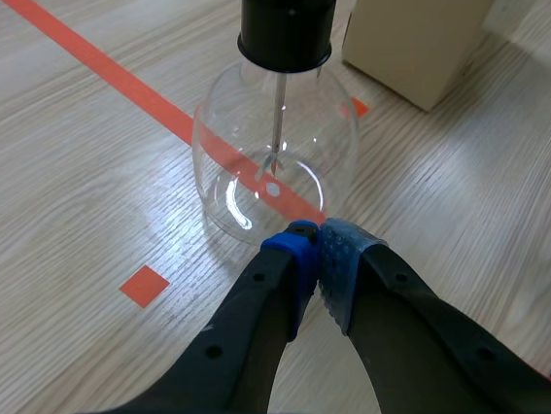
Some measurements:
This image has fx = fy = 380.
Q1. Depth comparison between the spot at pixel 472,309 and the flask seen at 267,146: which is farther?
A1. Farther: the spot at pixel 472,309

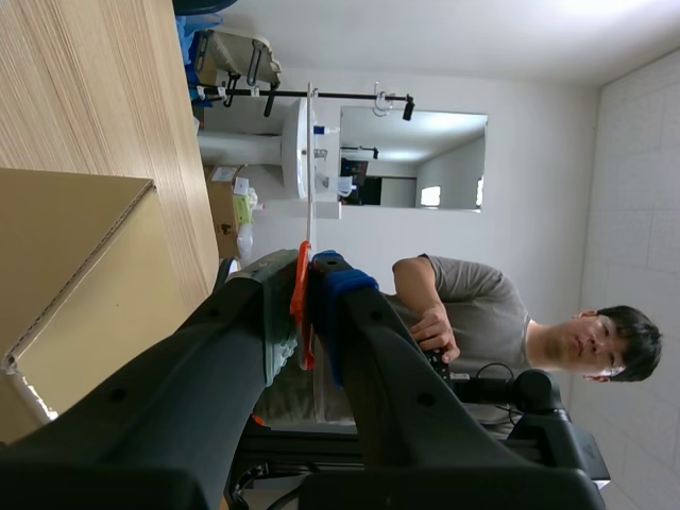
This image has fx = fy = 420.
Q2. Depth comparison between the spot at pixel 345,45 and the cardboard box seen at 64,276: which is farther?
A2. Farther: the spot at pixel 345,45

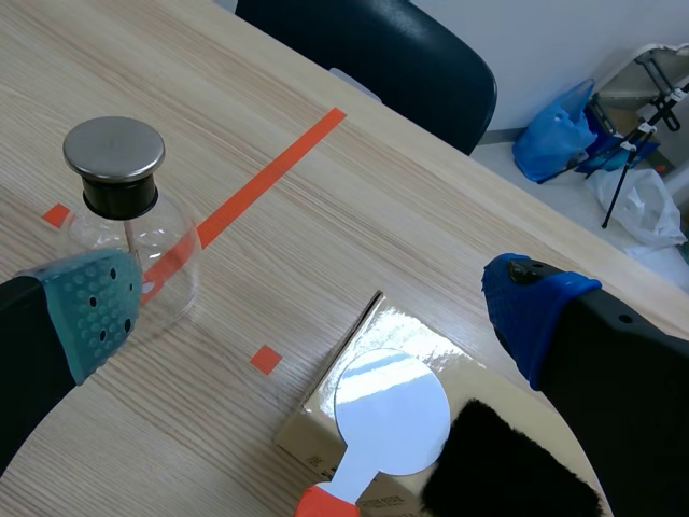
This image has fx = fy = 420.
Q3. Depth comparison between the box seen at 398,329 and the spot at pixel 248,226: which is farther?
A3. Farther: the spot at pixel 248,226

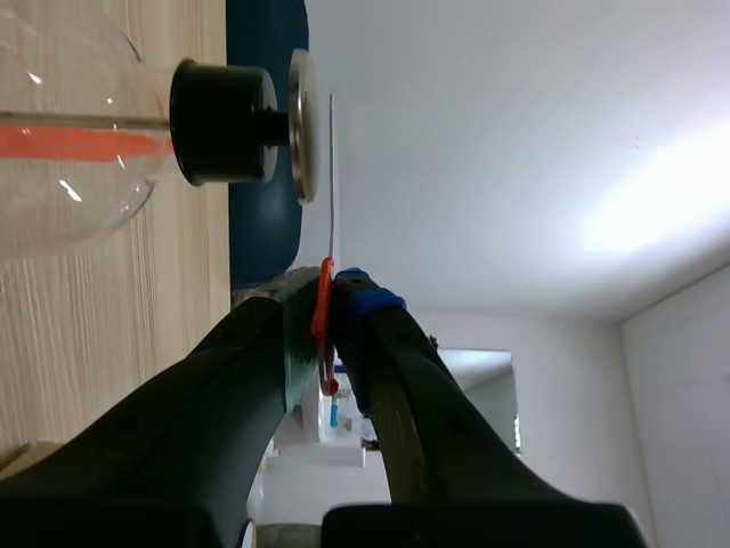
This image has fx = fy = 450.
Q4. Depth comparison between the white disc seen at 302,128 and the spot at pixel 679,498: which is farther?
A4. Farther: the spot at pixel 679,498

